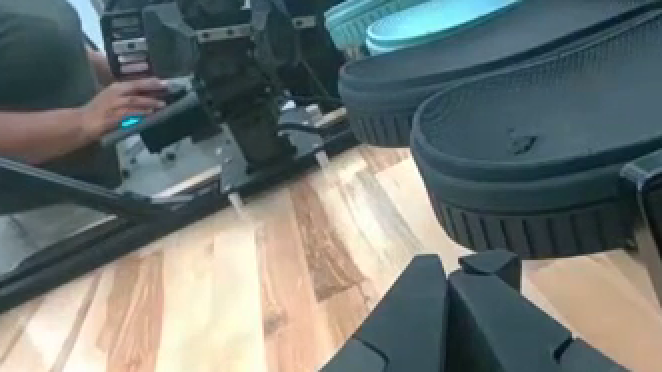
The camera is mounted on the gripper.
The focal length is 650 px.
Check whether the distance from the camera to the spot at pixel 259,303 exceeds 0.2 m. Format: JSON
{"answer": true}

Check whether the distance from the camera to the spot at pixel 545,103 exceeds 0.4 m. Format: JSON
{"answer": false}

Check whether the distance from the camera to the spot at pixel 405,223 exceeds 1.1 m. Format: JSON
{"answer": false}

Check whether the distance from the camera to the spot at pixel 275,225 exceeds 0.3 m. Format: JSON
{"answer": true}

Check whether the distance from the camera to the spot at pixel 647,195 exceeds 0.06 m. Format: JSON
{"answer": true}

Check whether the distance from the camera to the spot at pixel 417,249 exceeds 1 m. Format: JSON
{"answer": false}

